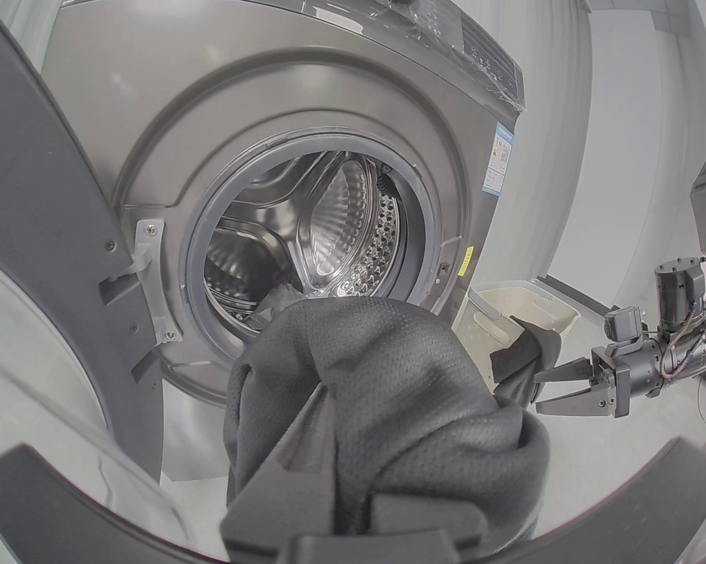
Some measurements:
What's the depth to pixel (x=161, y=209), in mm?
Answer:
Looks like 158 mm.
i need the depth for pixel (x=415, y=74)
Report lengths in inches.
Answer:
Approximately 7.4 in.
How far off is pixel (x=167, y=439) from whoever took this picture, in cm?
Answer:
26.4 cm or so.
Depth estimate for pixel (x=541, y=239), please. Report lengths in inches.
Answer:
The depth is 64.0 in.
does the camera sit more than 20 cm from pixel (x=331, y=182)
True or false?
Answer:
true
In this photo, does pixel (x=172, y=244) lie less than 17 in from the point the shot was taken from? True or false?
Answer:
true
